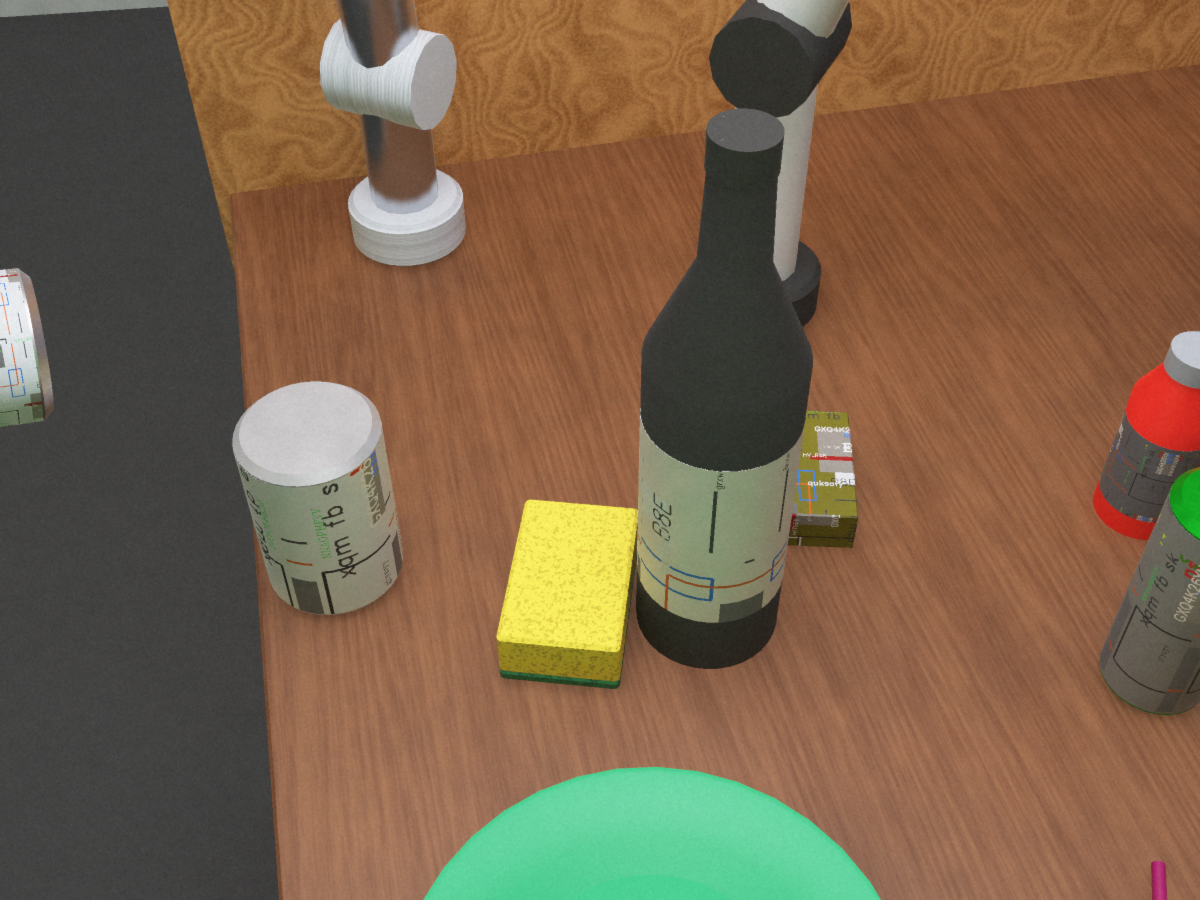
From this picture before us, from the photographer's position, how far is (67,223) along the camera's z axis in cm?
229.0

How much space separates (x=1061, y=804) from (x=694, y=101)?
60.2 centimetres

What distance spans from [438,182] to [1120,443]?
1.593 ft

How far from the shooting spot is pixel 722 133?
526 mm

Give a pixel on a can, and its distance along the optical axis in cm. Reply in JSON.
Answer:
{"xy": [320, 496], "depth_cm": 67.2}

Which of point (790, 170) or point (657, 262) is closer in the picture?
point (790, 170)

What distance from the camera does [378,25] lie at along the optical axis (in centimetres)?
83.2

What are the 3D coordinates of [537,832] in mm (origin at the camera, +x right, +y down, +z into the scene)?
(-29, 177, 636)

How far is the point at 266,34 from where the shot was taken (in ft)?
3.065

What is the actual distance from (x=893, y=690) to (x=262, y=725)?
3.512ft

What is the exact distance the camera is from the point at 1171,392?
71.4 centimetres

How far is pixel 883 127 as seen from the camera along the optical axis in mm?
1071

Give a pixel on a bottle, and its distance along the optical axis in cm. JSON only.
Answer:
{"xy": [722, 417], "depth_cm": 58.6}

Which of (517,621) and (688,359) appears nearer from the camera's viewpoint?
(688,359)

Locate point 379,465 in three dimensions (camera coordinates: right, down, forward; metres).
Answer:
(-0.111, 0.008, 0.694)

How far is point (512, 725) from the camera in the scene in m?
0.694

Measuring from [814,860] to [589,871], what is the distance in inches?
4.04

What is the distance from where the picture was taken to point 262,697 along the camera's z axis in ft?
5.362

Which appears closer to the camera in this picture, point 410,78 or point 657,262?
point 410,78
